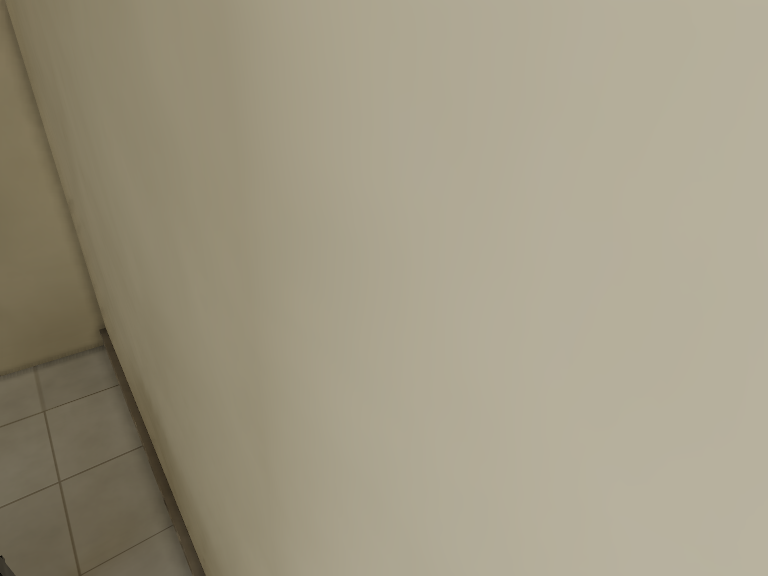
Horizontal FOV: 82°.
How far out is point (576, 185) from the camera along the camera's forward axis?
0.08 metres

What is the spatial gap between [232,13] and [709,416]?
0.637 ft

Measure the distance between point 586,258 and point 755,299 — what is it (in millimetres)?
26

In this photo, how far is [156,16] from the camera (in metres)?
0.24

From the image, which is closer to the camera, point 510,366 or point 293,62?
point 510,366

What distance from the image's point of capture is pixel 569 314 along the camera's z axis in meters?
0.09

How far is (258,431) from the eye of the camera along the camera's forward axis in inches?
12.37

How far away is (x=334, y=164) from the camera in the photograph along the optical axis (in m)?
0.14

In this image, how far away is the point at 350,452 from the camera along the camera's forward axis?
0.643ft

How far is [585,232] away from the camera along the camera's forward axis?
8.2 cm

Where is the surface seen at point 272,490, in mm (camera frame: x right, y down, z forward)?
(-83, 151, 330)

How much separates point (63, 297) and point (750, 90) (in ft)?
6.84

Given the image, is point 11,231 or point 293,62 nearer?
point 293,62

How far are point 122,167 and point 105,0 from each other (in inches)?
6.89

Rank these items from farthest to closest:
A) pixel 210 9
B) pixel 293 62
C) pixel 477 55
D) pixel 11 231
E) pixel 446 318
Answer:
pixel 11 231 > pixel 210 9 > pixel 293 62 > pixel 446 318 > pixel 477 55

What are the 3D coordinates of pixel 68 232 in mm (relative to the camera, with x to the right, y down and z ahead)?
(-1135, -200, 1593)

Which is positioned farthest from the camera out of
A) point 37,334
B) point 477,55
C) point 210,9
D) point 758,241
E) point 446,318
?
point 37,334

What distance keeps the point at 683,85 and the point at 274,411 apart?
0.26 metres

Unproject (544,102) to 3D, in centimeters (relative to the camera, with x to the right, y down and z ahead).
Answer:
(2.9, -3.4, 8.1)

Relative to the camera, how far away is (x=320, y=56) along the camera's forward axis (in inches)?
5.21

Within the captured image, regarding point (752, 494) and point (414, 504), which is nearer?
point (752, 494)

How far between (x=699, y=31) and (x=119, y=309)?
3.781ft

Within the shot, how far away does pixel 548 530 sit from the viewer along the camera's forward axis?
0.11 meters
